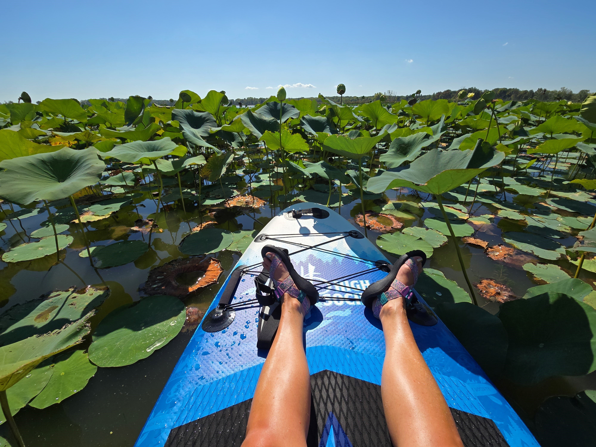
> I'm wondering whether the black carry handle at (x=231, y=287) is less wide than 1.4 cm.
No.
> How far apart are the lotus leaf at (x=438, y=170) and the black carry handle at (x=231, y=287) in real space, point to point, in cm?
I'd say 76.5 cm.
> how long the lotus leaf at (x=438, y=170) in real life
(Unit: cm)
Around 45.2 cm, longest side.
